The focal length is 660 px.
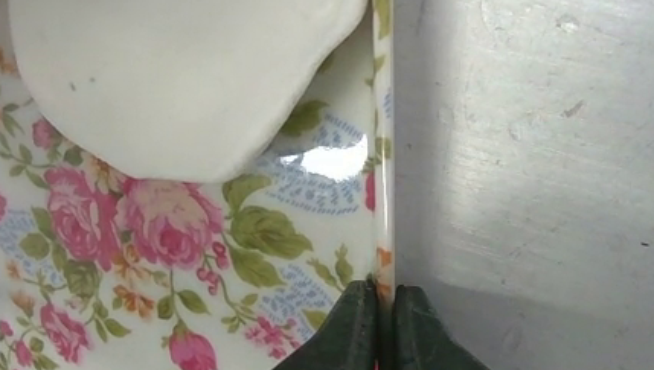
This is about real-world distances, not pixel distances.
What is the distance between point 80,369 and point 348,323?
0.427ft

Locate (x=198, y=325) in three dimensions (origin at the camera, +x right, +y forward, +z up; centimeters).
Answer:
(-3.4, 18.2, -3.8)

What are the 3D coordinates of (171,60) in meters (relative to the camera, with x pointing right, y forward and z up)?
(-0.034, 0.155, 0.028)

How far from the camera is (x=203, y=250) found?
0.17m

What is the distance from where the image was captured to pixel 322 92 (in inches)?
5.77

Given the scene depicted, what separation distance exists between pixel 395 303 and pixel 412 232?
1.6cm

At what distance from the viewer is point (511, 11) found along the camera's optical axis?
124mm

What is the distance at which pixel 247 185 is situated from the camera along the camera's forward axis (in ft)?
0.53

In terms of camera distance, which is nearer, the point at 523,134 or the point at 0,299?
the point at 523,134

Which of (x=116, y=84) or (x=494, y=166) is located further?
(x=116, y=84)

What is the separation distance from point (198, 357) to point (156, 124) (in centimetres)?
6.7

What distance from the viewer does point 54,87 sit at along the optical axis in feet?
0.56

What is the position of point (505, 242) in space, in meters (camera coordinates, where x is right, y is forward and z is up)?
(0.037, 0.134, -0.012)

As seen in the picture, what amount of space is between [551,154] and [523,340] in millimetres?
41

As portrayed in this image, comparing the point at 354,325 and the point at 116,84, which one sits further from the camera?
the point at 116,84

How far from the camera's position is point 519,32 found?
124 mm

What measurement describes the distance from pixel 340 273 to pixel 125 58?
7.0 centimetres

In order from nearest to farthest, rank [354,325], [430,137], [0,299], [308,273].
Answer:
[354,325], [430,137], [308,273], [0,299]

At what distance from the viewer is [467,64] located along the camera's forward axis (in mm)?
130

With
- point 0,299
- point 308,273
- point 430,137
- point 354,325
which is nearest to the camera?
point 354,325

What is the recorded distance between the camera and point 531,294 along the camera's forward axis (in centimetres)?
13.4

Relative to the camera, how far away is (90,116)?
0.552 ft
